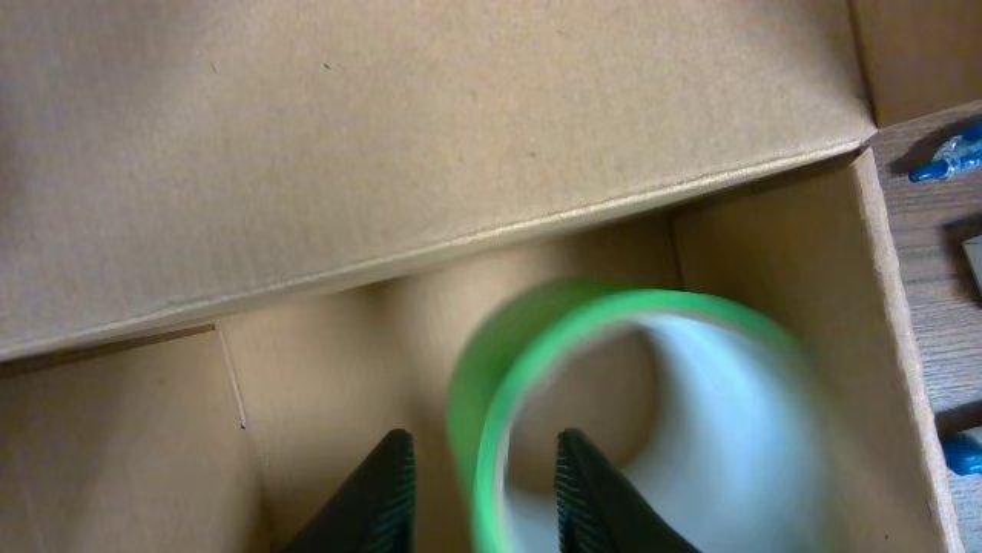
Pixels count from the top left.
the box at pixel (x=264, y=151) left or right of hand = left
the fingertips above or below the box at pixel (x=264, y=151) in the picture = below
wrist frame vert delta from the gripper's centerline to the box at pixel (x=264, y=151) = 5.2 centimetres up
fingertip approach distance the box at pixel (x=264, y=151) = 2.3 centimetres
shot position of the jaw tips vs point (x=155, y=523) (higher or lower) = higher
